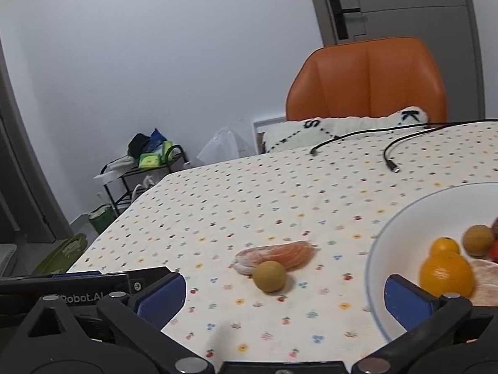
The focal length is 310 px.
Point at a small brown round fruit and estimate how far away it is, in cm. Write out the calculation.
Position in the image: (271, 276)
Edges: (255, 284), (285, 269)
Size in pixels = sqrt((285 - 255)**2 + (284 - 269)**2) = 34 px
Physical size ~ 2.7 cm
Distance = focal length * physical size / size in pixels = 310 * 2.7 / 34 = 24.6 cm
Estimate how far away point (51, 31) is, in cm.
159.2
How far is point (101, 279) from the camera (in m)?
0.147
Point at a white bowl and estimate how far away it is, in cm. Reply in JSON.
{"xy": [383, 251], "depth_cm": 21.0}
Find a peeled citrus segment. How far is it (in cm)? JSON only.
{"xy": [275, 256], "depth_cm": 26.3}
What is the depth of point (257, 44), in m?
1.559
